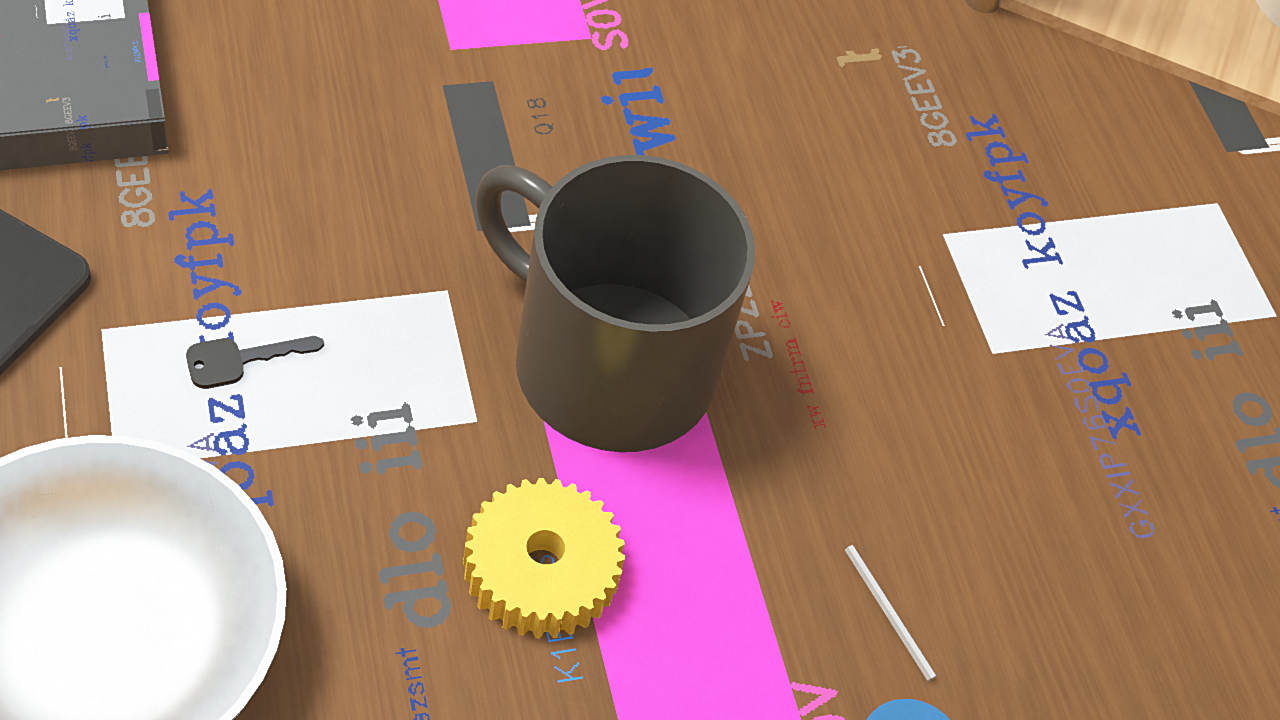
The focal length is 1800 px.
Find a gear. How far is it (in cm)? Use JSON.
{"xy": [535, 583], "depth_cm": 65.7}
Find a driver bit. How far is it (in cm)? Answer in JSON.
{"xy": [890, 613], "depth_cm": 68.4}
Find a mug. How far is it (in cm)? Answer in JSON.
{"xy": [629, 270], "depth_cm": 74.5}
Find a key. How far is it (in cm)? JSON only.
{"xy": [232, 360], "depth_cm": 70.8}
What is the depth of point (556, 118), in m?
0.81
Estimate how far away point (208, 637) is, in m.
0.64
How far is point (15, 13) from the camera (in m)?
0.77
